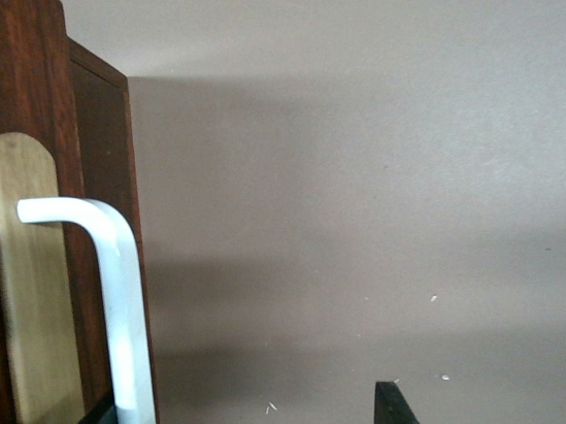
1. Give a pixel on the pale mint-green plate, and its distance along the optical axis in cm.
not in the image
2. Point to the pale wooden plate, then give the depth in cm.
(32,321), 12.8cm
